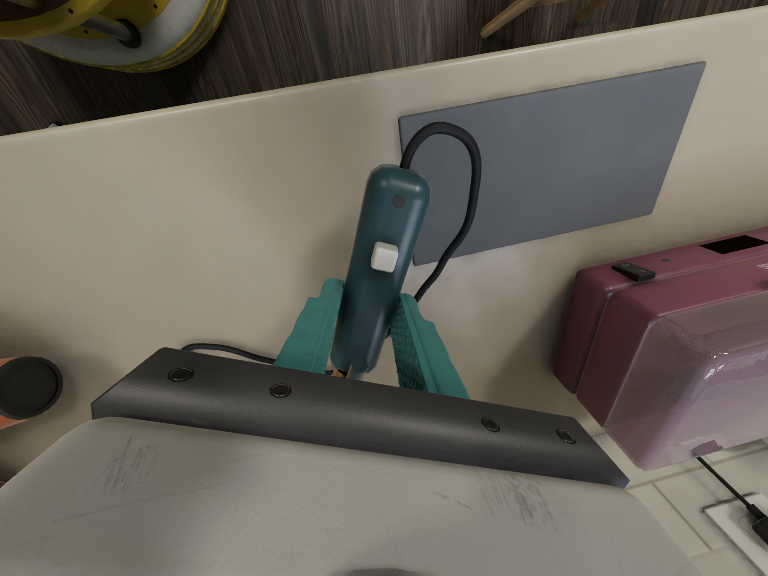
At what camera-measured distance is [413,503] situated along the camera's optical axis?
47 mm

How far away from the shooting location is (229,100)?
0.552 feet

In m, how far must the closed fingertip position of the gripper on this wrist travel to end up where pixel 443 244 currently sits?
0.090

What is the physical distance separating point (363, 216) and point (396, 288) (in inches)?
1.73

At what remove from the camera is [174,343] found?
0.803ft

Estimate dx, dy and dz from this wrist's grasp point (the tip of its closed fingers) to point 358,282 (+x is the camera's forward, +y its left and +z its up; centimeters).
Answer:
(-2.5, 0.4, 1.3)

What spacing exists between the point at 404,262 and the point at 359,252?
0.025 m

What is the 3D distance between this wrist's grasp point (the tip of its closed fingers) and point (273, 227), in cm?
9.1

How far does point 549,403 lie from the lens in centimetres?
39.8

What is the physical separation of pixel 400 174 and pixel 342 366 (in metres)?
0.122

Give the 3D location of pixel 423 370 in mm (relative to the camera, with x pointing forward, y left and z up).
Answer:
(106, -14, -30)

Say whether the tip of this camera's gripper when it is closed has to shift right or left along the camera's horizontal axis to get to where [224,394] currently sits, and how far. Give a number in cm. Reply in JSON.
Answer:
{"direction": "left", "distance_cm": 2.2}

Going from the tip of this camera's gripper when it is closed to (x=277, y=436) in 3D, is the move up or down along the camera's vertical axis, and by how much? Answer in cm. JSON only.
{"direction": "down", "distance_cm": 1.8}

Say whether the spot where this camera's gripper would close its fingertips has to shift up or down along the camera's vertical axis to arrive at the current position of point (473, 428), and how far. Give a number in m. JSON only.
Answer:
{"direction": "down", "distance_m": 0.023}

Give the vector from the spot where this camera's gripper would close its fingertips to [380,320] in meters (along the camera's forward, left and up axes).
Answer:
(-0.013, -0.008, -0.010)

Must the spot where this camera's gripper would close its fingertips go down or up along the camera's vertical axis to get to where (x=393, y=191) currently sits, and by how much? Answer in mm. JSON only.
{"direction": "up", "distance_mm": 55}

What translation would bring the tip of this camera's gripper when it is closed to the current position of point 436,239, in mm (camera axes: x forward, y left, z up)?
(48, -53, 49)

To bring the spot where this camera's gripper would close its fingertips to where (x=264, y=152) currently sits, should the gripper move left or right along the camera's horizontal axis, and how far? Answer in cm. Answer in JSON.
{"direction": "left", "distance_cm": 6.5}

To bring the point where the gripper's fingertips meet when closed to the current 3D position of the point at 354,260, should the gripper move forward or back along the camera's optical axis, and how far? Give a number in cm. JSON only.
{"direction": "back", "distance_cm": 2.8}

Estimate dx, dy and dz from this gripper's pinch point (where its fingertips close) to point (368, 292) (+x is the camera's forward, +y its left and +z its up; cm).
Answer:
(-2.3, -0.2, 0.7)
